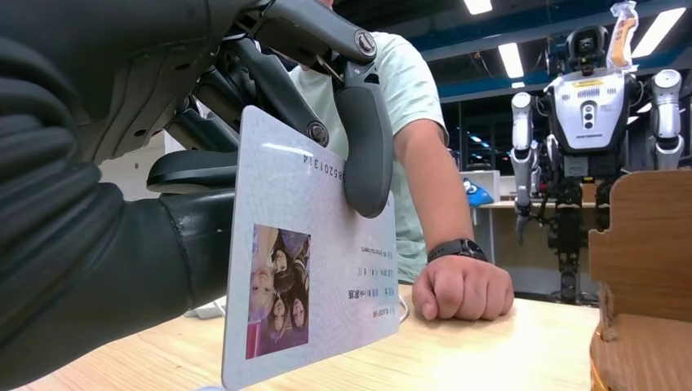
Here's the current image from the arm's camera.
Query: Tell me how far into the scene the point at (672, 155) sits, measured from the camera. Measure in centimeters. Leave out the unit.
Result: 141.0
